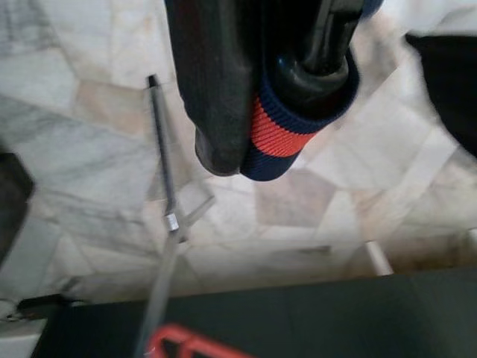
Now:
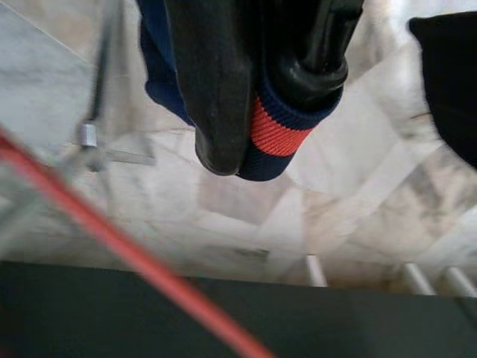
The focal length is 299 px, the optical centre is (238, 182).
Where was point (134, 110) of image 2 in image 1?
[189, 165]
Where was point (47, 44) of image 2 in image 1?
[114, 137]
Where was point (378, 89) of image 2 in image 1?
[401, 90]
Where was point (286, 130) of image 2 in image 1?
on the gripper
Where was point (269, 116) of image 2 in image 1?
on the gripper
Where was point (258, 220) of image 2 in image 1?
[314, 223]
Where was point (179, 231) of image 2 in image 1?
[247, 246]
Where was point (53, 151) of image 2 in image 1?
[135, 210]
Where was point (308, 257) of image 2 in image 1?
[368, 244]
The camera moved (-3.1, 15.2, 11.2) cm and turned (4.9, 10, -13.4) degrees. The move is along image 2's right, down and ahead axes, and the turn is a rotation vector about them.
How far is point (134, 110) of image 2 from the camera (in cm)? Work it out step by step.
Match in image 1: (189, 165)
Lens distortion: small
Corrected for the turn = (189, 165) rotated by (-4.9, -10, 13.4) degrees = (137, 173)
Shift in y = 173 - 110 = 63 px
Pixels from centre = 173 - 182 = -9 px
Depth = (focal length * move down - pixels from centre * move ahead) / shift = (299 * 15.2 - (-9) * 11.2) / 63 = (4544.8 - (-100.8)) / 63 = 4645.6 / 63 = 73.7 cm
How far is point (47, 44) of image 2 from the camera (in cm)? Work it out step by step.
Match in image 1: (114, 137)
Lens distortion: small
Corrected for the turn = (114, 137) rotated by (-4.9, -10, 13.4) degrees = (63, 124)
Shift in y = 124 - 44 = 80 px
Pixels from centre = 124 - 182 = -58 px
Depth = (focal length * move down - pixels from centre * move ahead) / shift = (299 * 15.2 - (-58) * 11.2) / 80 = (4544.8 - (-649.6)) / 80 = 5194.4 / 80 = 64.9 cm
